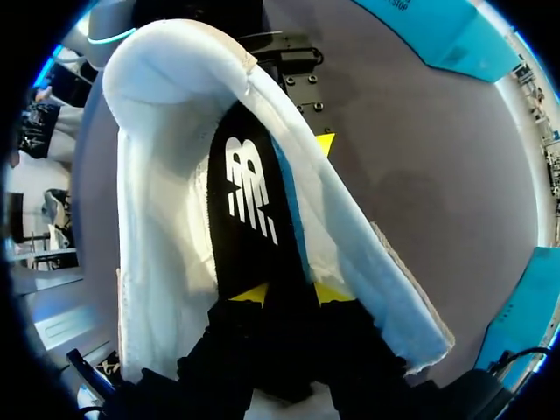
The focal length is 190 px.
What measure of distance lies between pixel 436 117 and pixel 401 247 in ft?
0.480

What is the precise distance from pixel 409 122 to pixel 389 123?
25mm

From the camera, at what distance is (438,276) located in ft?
0.423

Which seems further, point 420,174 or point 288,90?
point 420,174

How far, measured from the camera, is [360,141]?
0.440 ft

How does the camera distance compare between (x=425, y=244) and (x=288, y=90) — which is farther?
(x=425, y=244)

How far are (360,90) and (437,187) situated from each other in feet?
0.378

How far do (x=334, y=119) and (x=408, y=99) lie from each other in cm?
9.2

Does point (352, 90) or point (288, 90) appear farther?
point (352, 90)

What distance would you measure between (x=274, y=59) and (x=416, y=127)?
5.48 inches

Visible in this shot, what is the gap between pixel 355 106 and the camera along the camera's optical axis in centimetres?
13.5

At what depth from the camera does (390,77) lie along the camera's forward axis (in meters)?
0.134

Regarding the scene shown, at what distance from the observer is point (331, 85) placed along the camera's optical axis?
0.136 meters

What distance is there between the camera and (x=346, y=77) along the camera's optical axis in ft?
0.445

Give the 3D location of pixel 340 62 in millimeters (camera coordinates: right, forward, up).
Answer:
(50, 136, 157)

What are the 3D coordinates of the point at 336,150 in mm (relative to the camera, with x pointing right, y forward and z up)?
(34, 135, 50)

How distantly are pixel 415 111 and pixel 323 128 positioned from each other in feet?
0.413

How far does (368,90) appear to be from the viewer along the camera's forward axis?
135 mm

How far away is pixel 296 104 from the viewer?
0.300ft

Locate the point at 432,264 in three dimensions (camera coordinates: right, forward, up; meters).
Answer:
(0.129, 0.130, -0.046)

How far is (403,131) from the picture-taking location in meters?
0.133
